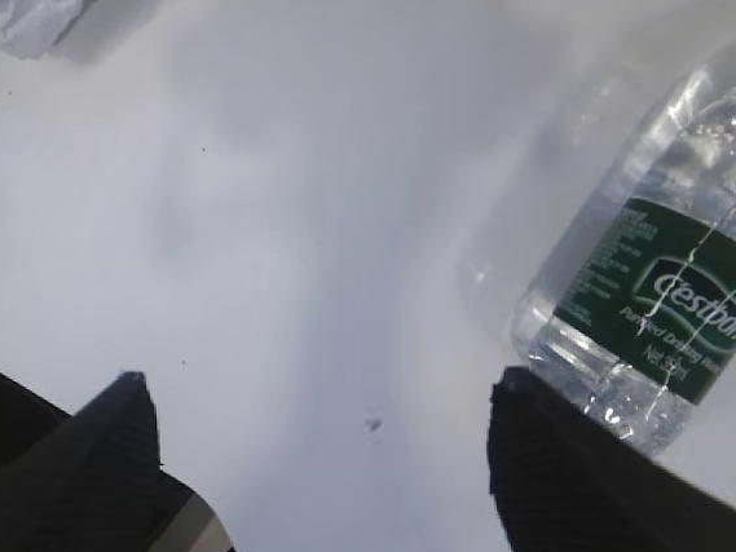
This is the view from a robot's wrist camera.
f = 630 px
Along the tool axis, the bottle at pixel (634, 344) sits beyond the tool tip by 8.6 centimetres.
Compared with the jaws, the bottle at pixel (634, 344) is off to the right.
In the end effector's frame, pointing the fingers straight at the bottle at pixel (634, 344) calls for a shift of 11.1 centimetres right and 4.7 centimetres down.
